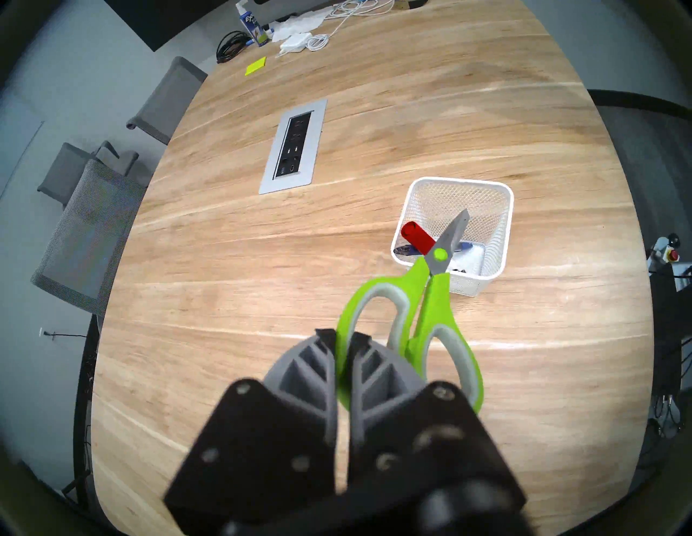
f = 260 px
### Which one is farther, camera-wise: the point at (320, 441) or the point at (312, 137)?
the point at (312, 137)

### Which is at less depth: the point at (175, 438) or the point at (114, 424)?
the point at (175, 438)

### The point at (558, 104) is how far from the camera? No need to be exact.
about 14 in

